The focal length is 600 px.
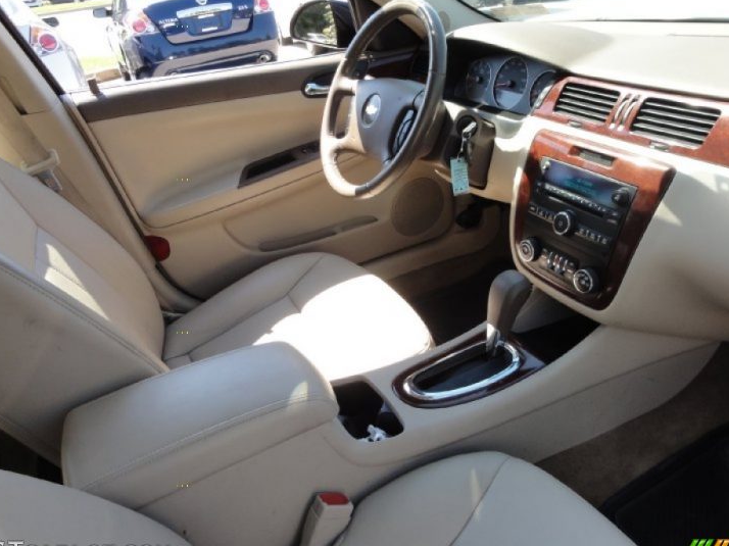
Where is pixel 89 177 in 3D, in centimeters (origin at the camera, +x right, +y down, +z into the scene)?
(-74, -26, 165)

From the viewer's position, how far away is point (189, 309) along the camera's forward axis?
6.00ft

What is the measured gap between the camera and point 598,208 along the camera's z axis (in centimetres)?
112

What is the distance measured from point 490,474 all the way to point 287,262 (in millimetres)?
897

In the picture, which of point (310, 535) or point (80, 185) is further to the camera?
point (80, 185)

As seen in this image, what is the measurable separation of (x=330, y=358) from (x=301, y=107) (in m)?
0.85

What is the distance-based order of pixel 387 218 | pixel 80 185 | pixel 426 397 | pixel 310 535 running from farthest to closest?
pixel 387 218, pixel 80 185, pixel 426 397, pixel 310 535

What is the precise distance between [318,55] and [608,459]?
4.69 feet

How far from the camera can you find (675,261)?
1.05 metres

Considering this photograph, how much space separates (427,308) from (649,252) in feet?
3.59

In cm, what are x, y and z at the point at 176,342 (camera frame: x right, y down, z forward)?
(-49, 18, 158)

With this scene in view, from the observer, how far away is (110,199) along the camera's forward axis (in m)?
1.70

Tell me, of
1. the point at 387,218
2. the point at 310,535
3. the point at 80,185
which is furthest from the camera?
the point at 387,218

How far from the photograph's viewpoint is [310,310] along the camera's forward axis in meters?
1.55

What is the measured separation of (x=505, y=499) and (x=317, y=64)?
138 cm

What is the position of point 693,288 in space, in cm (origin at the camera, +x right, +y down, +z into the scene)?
(61, 3, 111)

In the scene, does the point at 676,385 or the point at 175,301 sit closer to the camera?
the point at 676,385

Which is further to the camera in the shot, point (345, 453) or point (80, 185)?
point (80, 185)

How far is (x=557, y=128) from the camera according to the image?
1.25 m

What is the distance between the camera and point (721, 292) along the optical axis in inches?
41.2

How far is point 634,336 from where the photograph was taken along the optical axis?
1.25m

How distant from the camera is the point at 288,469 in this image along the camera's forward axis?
37.1 inches

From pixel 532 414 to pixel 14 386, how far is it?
36.7 inches
